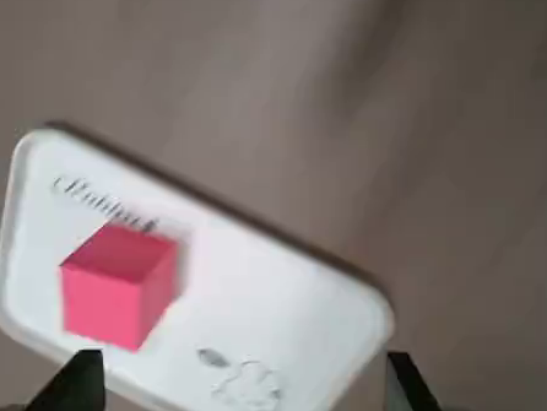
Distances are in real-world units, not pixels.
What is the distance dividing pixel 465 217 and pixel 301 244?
115 millimetres

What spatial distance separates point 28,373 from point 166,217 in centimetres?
25.0

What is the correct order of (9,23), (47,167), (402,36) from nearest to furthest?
(402,36) < (9,23) < (47,167)

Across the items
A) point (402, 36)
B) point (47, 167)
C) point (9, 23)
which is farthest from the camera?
point (47, 167)

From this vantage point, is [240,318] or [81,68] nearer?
[81,68]

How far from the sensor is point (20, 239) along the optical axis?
39.8 centimetres

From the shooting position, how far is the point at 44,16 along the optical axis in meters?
0.316

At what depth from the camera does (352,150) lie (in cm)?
31.4

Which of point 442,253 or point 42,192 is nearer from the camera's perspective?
point 442,253

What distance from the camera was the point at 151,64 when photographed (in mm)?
316

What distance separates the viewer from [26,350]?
45.5 cm

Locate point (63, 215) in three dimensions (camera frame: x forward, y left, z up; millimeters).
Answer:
(379, 168, -8)

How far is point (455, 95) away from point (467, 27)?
39 mm

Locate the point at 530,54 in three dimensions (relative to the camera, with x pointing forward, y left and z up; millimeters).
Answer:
(271, -147, 87)

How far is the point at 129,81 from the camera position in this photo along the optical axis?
1.063 feet

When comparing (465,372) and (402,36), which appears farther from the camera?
(465,372)

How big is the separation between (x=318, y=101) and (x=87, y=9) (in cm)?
16.2

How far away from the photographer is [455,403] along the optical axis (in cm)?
38.4

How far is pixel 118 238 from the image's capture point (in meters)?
0.361

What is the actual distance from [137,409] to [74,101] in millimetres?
299

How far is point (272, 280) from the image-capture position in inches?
14.45

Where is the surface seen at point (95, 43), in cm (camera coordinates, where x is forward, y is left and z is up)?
(31.8, 12.0, 10.9)

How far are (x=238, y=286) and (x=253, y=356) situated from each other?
0.071 meters
